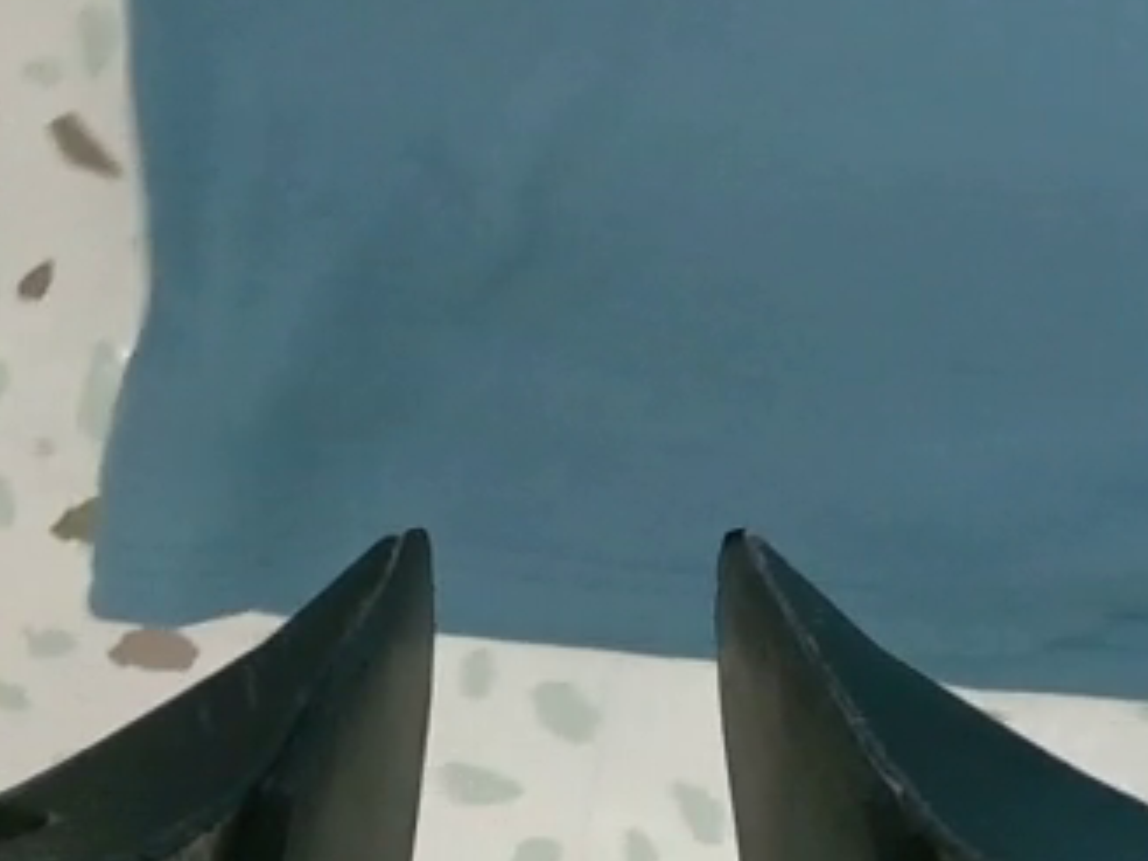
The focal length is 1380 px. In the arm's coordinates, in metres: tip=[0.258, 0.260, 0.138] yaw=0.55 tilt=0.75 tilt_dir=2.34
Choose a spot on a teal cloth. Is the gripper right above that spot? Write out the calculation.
Teal cloth: at (964, 71)
Going straight down, the gripper lands at: (706, 405)
Gap right in the picture ≈ 0.047 m
Gap up in the picture ≈ 0.063 m
Picture right, in the arm's axes = (cos(yaw), sin(yaw)) = (cos(0.55), sin(0.55)) = (0.853, 0.523)
Picture up, in the arm's axes = (-sin(yaw), cos(yaw)) = (-0.523, 0.853)
Move = gap right · picture right + gap up · picture up = 0.047 · (0.853, 0.523) + 0.063 · (-0.523, 0.853) = (0.007, 0.078) m
Target = tip + move = (0.258, 0.260) + (0.007, 0.078) = (0.265, 0.338) m
Distance to move = √(0.007² + 0.078²) = 0.078 m
Lined up (within 0.02 m)? 0.078 ≥ 0.02, so no
